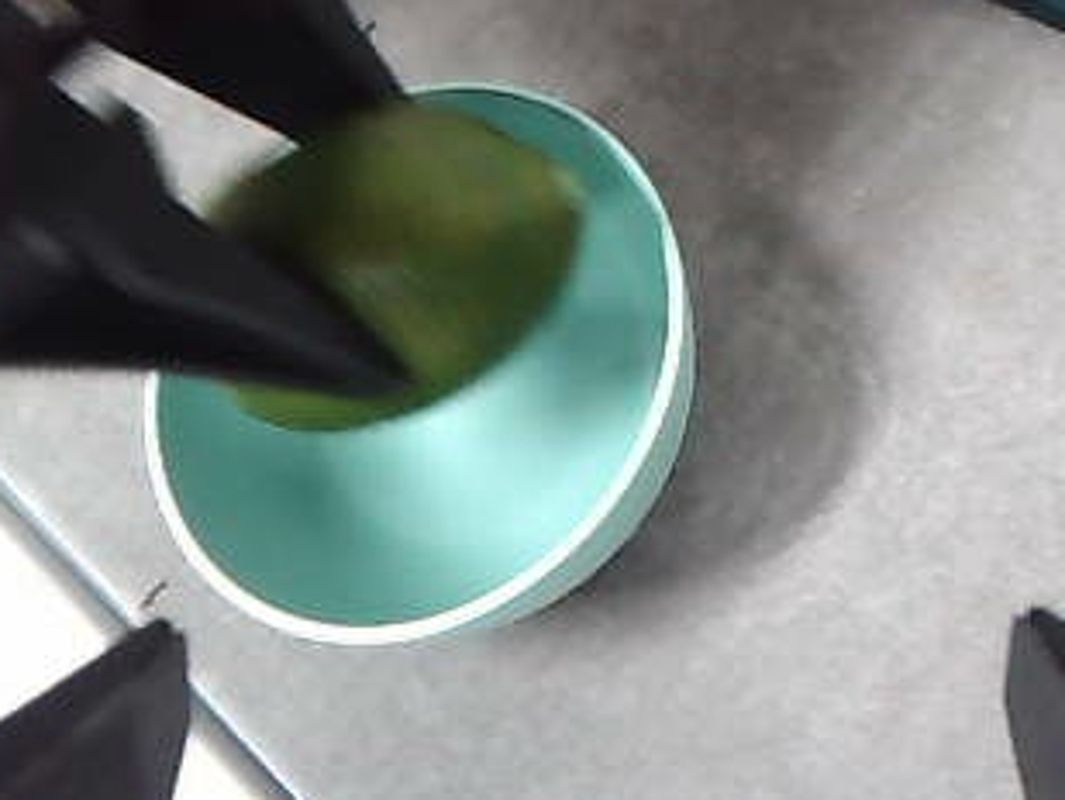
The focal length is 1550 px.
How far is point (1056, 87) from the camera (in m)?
0.346
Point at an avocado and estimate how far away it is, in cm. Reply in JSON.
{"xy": [404, 256], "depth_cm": 26.9}
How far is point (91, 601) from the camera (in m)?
0.386
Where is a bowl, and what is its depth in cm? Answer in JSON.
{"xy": [504, 484], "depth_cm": 35.0}
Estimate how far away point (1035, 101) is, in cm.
34.6
